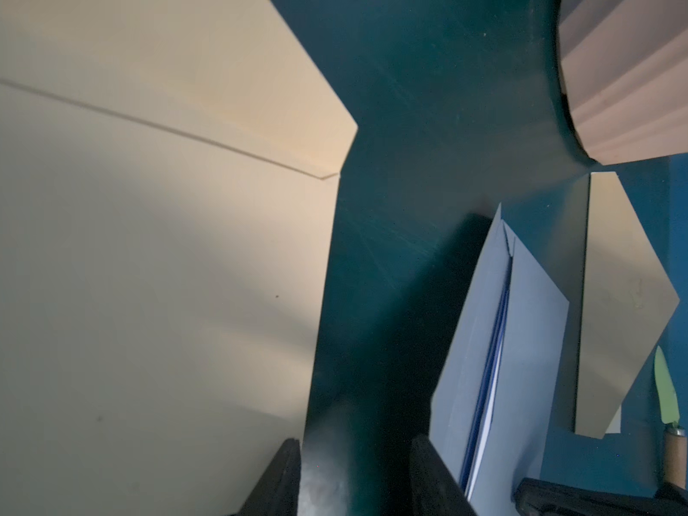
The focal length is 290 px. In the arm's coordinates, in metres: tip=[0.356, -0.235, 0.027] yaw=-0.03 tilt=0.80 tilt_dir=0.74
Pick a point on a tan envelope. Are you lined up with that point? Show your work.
Tan envelope: pixel (126, 268)
Going straight down, the gripper lands at: (338, 425)
Offset right in the picture ≈ -0.062 m
Offset up in the picture ≈ 0.050 m
Picture right, in the arm's axes = (cos(yaw), sin(yaw)) = (cos(-0.03), sin(-0.03)) = (1.000, -0.030)
Picture up, in the arm's axes = (-sin(yaw), cos(yaw)) = (0.030, 1.000)
Move = offset right × picture right + offset up × picture up = -0.062 × (1.000, -0.030) + 0.050 × (0.030, 1.000) = (-0.060, 0.052) m
New position = tip + move = (0.356, -0.235) + (-0.060, 0.052) = (0.296, -0.183) m
Distance to move = √((-0.060)² + 0.052²) = 0.079 m
Lined up (within 0.02 m)? 0.079 ≥ 0.02, so no
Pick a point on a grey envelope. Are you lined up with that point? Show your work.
Grey envelope: pixel (528, 334)
Going straight down, the gripper lands at: (338, 425)
Offset right in the picture ≈ 0.132 m
Offset up in the picture ≈ 0.020 m
Picture right, in the arm's axes = (cos(yaw), sin(yaw)) = (cos(-0.03), sin(-0.03)) = (1.000, -0.030)
Picture up, in the arm's axes = (-sin(yaw), cos(yaw)) = (0.030, 1.000)
Move = offset right × picture right + offset up × picture up = 0.132 × (1.000, -0.030) + 0.020 × (0.030, 1.000) = (0.133, 0.016) m
New position = tip + move = (0.356, -0.235) + (0.133, 0.016) = (0.489, -0.219) m
Distance to move = √(0.133² + 0.016²) = 0.134 m
Lined up (within 0.02 m)? 0.134 ≥ 0.02, so no
